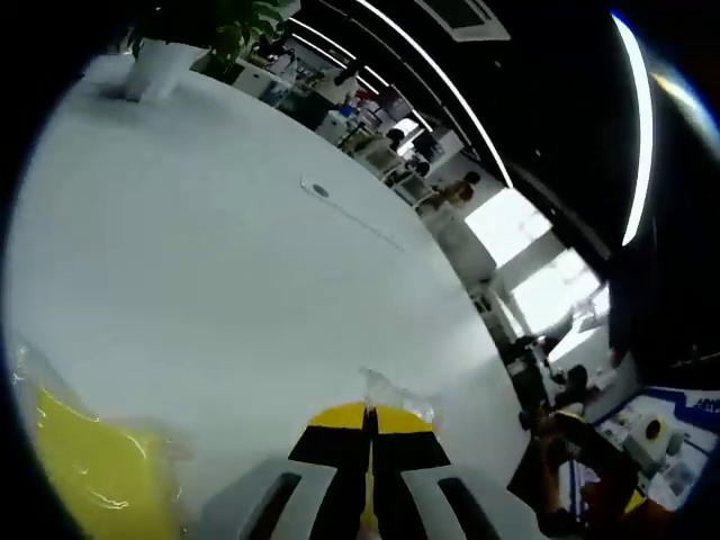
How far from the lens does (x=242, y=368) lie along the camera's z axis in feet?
0.449

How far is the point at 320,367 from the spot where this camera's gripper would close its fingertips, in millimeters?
76

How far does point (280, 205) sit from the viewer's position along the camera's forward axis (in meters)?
0.288

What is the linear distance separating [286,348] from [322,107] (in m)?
2.625

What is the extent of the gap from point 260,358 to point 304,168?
42.1cm

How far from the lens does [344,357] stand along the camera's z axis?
0.711 ft

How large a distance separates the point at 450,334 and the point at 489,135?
4.677 meters

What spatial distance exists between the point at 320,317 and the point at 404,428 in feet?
0.508

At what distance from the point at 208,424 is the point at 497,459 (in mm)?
436

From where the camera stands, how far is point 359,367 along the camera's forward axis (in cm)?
22.2

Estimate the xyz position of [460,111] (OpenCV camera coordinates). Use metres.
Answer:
(1.872, -3.903, 3.682)

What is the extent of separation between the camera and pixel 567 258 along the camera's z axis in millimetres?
3435

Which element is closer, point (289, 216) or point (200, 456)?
point (200, 456)

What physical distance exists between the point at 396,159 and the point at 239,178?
2.452 meters

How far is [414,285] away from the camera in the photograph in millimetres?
470

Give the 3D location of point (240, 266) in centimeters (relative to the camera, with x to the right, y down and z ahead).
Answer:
(-11.5, -2.6, 18.4)

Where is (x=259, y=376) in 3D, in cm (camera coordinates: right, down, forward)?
(-7.7, 5.5, 14.3)

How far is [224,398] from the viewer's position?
4.52 inches

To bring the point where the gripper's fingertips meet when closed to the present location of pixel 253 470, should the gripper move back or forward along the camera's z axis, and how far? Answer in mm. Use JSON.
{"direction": "back", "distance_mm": 26}

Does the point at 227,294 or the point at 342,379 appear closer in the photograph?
the point at 227,294

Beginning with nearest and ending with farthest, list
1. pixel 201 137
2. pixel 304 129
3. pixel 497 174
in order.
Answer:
pixel 201 137 < pixel 304 129 < pixel 497 174

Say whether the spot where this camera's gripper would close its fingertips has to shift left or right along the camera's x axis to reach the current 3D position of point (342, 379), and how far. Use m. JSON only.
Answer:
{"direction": "left", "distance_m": 0.023}

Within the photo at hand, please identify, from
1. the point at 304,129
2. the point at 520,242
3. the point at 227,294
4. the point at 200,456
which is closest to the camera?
the point at 200,456

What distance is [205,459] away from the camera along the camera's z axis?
82 millimetres

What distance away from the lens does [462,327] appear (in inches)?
21.97

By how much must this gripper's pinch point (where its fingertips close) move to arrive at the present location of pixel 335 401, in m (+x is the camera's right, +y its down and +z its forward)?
(-0.027, 0.034, 0.053)

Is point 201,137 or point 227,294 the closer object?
point 227,294
